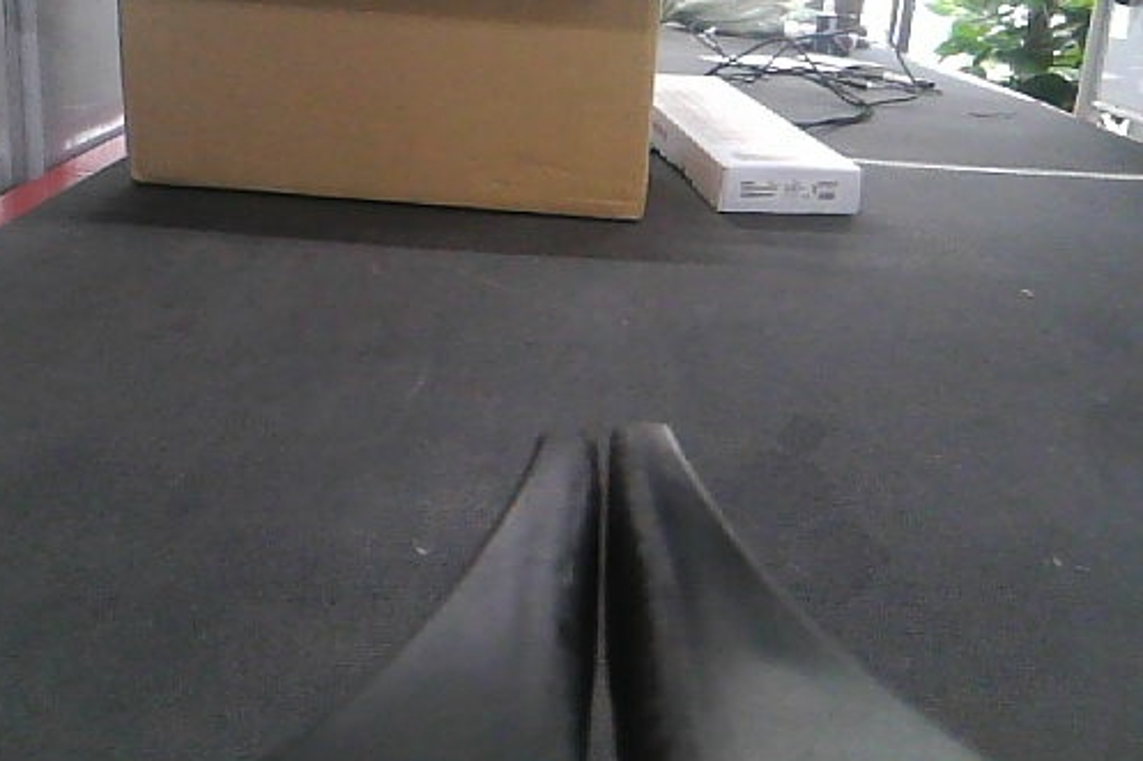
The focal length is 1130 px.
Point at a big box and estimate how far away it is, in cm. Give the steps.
Location: (389, 65)
Edges: (122, 37), (651, 79)
Span in the image = √((651 − 122)² + (79 − 37)²) = 531 px
Real span ≈ 43.6 cm
Distance = focal length × real span / span in the image = 1130 × 43.6 / 531 = 92.8 cm
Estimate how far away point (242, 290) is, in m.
0.759
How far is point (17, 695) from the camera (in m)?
0.373
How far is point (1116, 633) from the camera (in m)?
0.448
